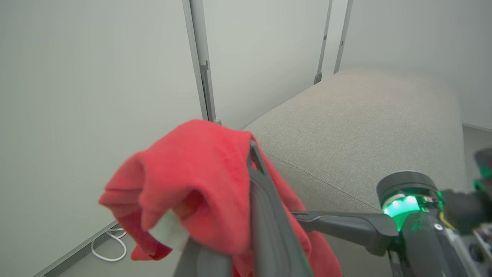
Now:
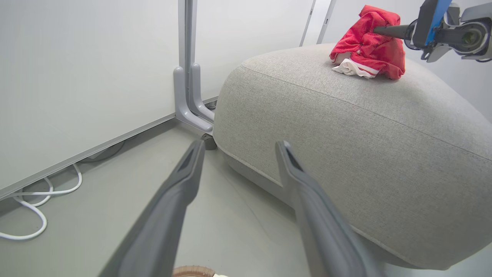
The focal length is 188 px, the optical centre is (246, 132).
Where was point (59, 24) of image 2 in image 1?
[125, 129]
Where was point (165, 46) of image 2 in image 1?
[192, 117]
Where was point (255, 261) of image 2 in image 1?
out of view
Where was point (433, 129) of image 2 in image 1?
[373, 197]
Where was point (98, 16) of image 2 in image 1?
[146, 116]
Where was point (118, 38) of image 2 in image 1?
[160, 124]
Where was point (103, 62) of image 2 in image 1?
[153, 141]
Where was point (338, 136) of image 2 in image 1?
[305, 198]
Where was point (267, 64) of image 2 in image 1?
[258, 136]
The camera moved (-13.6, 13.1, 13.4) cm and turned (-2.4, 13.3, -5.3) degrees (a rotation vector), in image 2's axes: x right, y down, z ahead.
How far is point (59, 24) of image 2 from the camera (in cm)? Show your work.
In image 1: (125, 129)
Lens distortion: too large to triangulate
Estimated depth ≈ 32.5 cm
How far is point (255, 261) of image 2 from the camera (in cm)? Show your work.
In image 1: out of view, so can't triangulate
Estimated depth ≈ 40.0 cm
